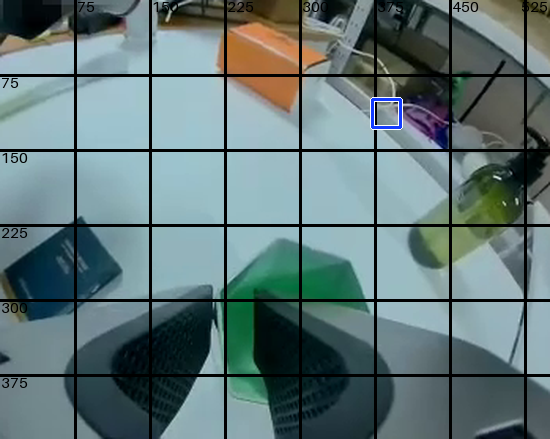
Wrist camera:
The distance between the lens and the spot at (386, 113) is 850 millimeters.
